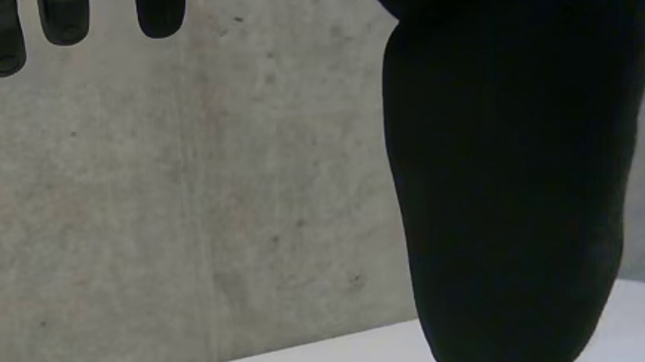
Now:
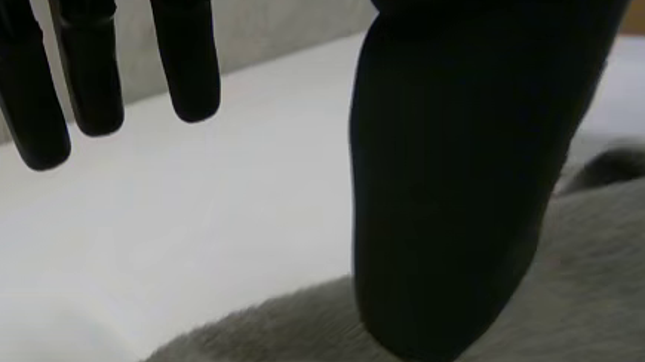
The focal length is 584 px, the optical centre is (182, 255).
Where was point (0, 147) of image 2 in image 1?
out of view
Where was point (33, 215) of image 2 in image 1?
out of view
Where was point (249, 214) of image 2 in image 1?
out of view
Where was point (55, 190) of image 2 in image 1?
out of view
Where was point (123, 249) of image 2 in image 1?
out of view
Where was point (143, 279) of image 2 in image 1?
out of view
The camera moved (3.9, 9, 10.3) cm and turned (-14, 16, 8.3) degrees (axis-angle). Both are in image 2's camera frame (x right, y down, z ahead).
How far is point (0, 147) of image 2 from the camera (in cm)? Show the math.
In image 1: out of view, so can't triangulate
Estimated depth ≈ 65.4 cm
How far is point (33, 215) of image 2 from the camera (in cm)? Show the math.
In image 1: out of view, so can't triangulate
Estimated depth ≈ 49.0 cm
